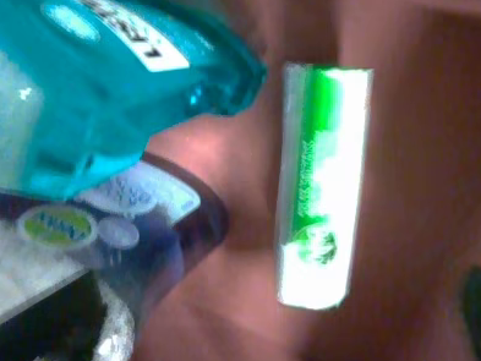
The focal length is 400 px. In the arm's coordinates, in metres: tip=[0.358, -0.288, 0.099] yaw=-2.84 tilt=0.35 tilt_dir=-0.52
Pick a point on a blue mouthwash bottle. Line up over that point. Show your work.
Blue mouthwash bottle: at (48, 72)
Spot straight below the gripper: (331, 193)
Offset right in the picture: about -0.039 m
Offset up in the picture: about 0.051 m
Picture right, in the arm's axes = (cos(yaw), sin(yaw)) = (cos(-2.84), sin(-2.84)) = (-0.955, -0.297)
Picture up, in the arm's axes = (-sin(yaw), cos(yaw)) = (0.297, -0.955)
Move = offset right * picture right + offset up * picture up = -0.039 * (-0.955, -0.297) + 0.051 * (0.297, -0.955) = (0.052, -0.037) m
New position = tip + move = (0.358, -0.288) + (0.052, -0.037) = (0.410, -0.325) m
Distance to move = sqrt(0.052^2 + (-0.037)^2) = 0.064 m
Lined up to begin with (within 0.02 m)? 0.064 >= 0.02, so no
